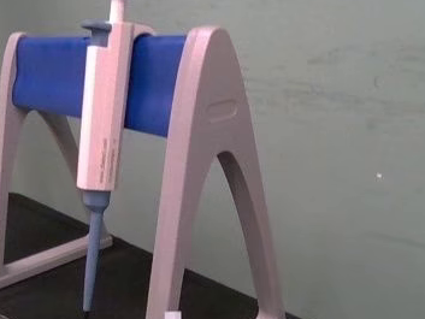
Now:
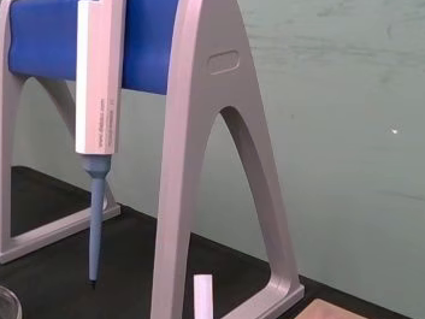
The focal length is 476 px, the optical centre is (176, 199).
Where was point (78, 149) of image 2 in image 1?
[80, 184]
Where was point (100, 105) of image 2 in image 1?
[103, 143]
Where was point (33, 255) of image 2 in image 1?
[24, 283]
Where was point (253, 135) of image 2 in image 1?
[246, 178]
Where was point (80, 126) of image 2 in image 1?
[82, 163]
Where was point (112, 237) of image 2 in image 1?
[104, 269]
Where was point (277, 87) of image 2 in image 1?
[268, 127]
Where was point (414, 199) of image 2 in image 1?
[397, 241]
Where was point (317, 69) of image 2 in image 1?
[306, 112]
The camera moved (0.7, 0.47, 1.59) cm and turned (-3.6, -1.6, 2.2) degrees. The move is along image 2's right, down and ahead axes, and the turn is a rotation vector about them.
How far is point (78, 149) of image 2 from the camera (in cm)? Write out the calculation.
Same point in image 1: (80, 184)
Lens distortion: small
With the camera's turn undone = (80, 184) rotated by (3.6, 1.6, -2.2) degrees = (92, 158)
Parallax in x = 92 - 78 = 14 px
Pixels from centre = 92 - 176 = -84 px
Depth = (focal length * move right - pixels from centre * move ahead) / parallax = (476 * 0.7 - (-84) * 1.59) / 14 = (333.2 - (-133.56)) / 14 = 466.76 / 14 = 33.3 cm
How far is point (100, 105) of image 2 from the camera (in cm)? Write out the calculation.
Same point in image 1: (103, 143)
Lens distortion: small
With the camera's turn undone = (103, 143) rotated by (3.6, 1.6, -2.2) degrees = (113, 115)
Parallax in x = 113 - 100 = 13 px
Pixels from centre = 113 - 176 = -63 px
Depth = (focal length * move right - pixels from centre * move ahead) / parallax = (476 * 0.7 - (-63) * 1.59) / 13 = (333.2 - (-100.17)) / 13 = 433.37 / 13 = 33.3 cm
